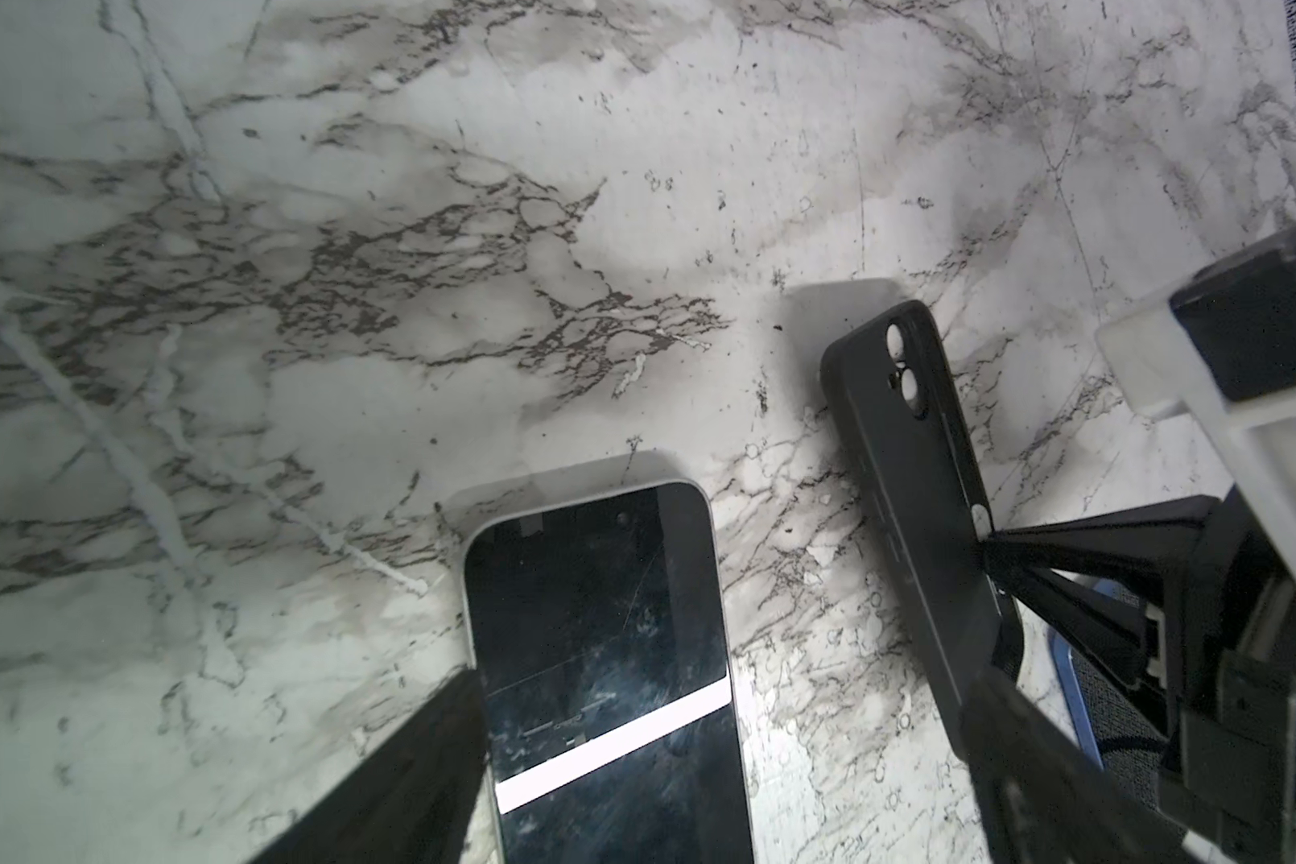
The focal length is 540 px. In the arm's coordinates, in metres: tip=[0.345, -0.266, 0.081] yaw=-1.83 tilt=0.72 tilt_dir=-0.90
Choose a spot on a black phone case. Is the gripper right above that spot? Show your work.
Black phone case: at (911, 449)
Spot straight below the gripper: (605, 606)
Offset right in the picture ≈ 0.114 m
Offset up in the picture ≈ 0.041 m
Picture right, in the arm's axes = (cos(yaw), sin(yaw)) = (cos(-1.83), sin(-1.83)) = (-0.256, -0.967)
Picture up, in the arm's axes = (-sin(yaw), cos(yaw)) = (0.967, -0.256)
Move = offset right × picture right + offset up × picture up = 0.114 × (-0.256, -0.967) + 0.041 × (0.967, -0.256) = (0.010, -0.121) m
Target = tip + move = (0.345, -0.266) + (0.010, -0.121) = (0.355, -0.387) m
Length of the move = √(0.010² + (-0.121)²) = 0.121 m
Lined up (within 0.02 m)? 0.121 ≥ 0.02, so no
